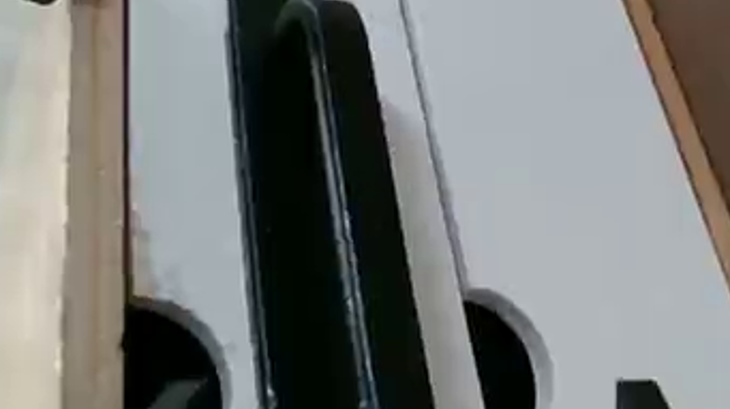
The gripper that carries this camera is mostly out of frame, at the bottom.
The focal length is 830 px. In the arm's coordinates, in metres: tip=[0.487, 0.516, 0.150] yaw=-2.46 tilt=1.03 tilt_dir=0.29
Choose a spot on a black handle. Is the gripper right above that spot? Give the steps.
Black handle: at (311, 230)
Where the gripper would land: (417, 396)
Gap right in the image ~ -0.033 m
Gap up in the image ~ 0.033 m
Image right, in the arm's axes = (cos(yaw), sin(yaw)) = (cos(-2.46), sin(-2.46)) = (-0.777, -0.630)
Image up, in the arm's axes = (-sin(yaw), cos(yaw)) = (0.630, -0.777)
Move = gap right * image right + gap up * image up = -0.033 * (-0.777, -0.630) + 0.033 * (0.630, -0.777) = (0.046, -0.005) m
Goal = tip + move = (0.487, 0.516) + (0.046, -0.005) = (0.533, 0.511) m
Distance to move = sqrt(0.046**2 + (-0.005)**2) = 0.046 m
Lined up (within 0.02 m)? 0.046 >= 0.02, so no
